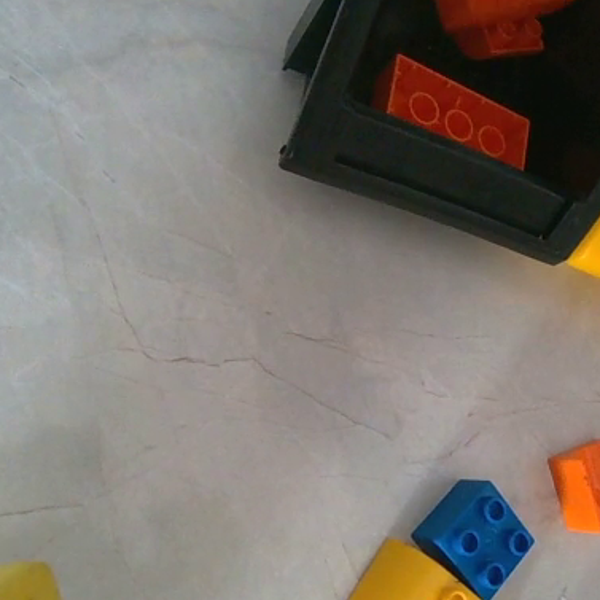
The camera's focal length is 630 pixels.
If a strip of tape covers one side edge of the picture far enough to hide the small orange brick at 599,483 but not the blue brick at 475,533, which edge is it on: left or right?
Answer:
Right
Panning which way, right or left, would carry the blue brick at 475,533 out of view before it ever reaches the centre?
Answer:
Left
